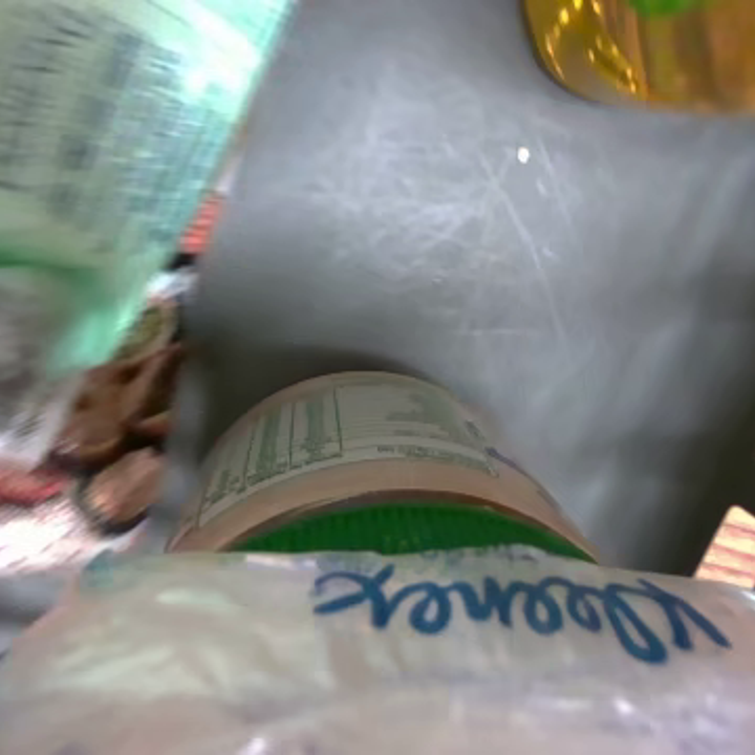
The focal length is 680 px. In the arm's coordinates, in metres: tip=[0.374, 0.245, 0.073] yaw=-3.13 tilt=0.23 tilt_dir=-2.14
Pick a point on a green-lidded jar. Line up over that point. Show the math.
Green-lidded jar: at (338, 454)
Spot straight below the gripper: (350, 481)
Gap right in the picture ≈ -0.005 m
Gap up in the picture ≈ 0.023 m
Picture right, in the arm's axes = (cos(yaw), sin(yaw)) = (cos(-3.13), sin(-3.13)) = (-1.000, -0.012)
Picture up, in the arm's axes = (-sin(yaw), cos(yaw)) = (0.012, -1.000)
Move = gap right × picture right + gap up × picture up = -0.005 × (-1.000, -0.012) + 0.023 × (0.012, -1.000) = (0.005, -0.023) m
Goal = tip + move = (0.374, 0.245) + (0.005, -0.023) = (0.379, 0.222) m
Distance to move = √(0.005² + (-0.023)²) = 0.024 m
Lined up before the move (within 0.02 m)? 0.024 ≥ 0.02, so no
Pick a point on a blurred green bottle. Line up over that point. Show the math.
Blurred green bottle: at (26, 145)
Spot straight below the gripper: (350, 481)
Gap right in the picture ≈ -0.036 m
Gap up in the picture ≈ 0.061 m
Picture right, in the arm's axes = (cos(yaw), sin(yaw)) = (cos(-3.13), sin(-3.13)) = (-1.000, -0.012)
Picture up, in the arm's axes = (-sin(yaw), cos(yaw)) = (0.012, -1.000)
Move = gap right × picture right + gap up × picture up = -0.036 × (-1.000, -0.012) + 0.061 × (0.012, -1.000) = (0.037, -0.061) m
Goal = tip + move = (0.374, 0.245) + (0.037, -0.061) = (0.411, 0.184) m
Distance to move = √(0.037² + (-0.061)²) = 0.071 m
Lined up before the move (within 0.02 m)? 0.071 ≥ 0.02, so no
